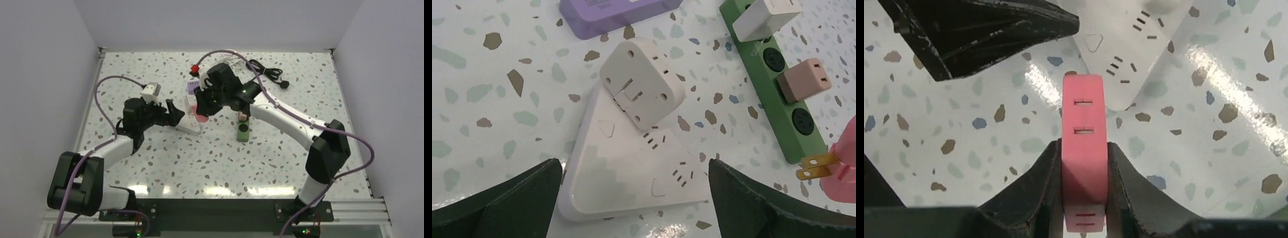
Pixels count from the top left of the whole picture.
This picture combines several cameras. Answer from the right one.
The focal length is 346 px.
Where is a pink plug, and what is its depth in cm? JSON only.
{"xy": [1083, 111], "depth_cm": 12.9}
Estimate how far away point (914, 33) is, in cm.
15.5
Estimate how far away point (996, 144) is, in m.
0.35
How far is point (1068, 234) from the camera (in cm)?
34.0
